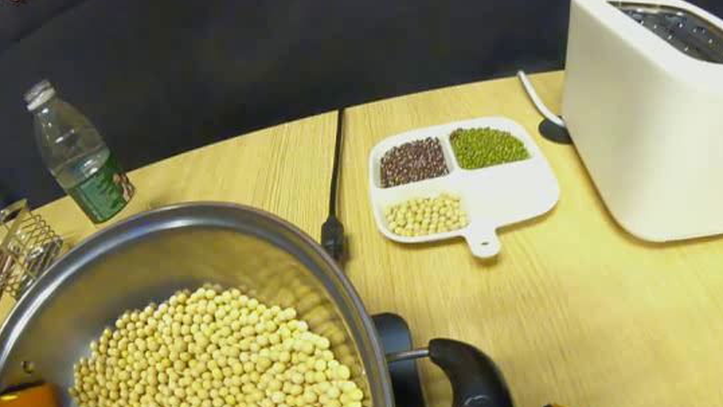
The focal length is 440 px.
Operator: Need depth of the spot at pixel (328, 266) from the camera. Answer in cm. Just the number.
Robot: 16.8
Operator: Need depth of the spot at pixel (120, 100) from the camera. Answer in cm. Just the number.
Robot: 53.3
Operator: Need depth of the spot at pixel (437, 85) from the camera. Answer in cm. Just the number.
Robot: 53.8
